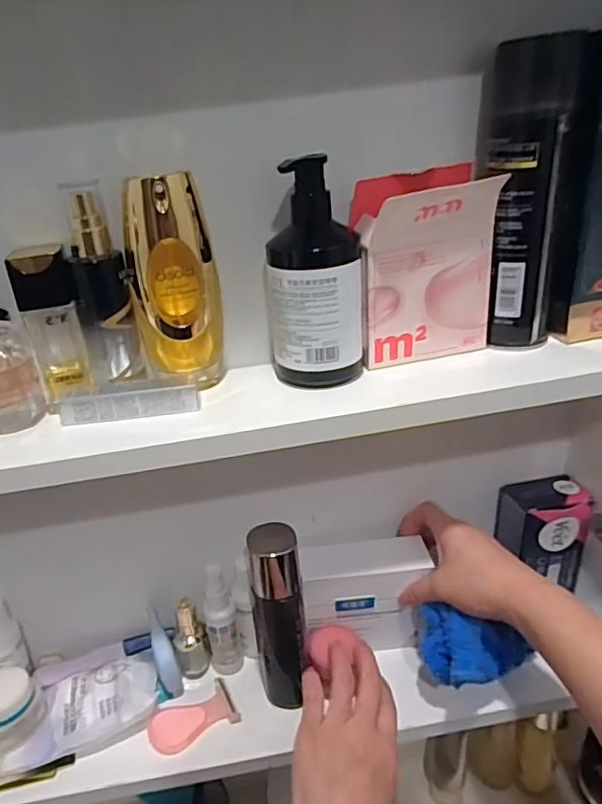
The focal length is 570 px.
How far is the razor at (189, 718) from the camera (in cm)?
49.3
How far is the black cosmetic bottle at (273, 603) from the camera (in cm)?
46.8
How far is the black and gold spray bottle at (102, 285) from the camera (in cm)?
39.1
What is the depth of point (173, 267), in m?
0.384
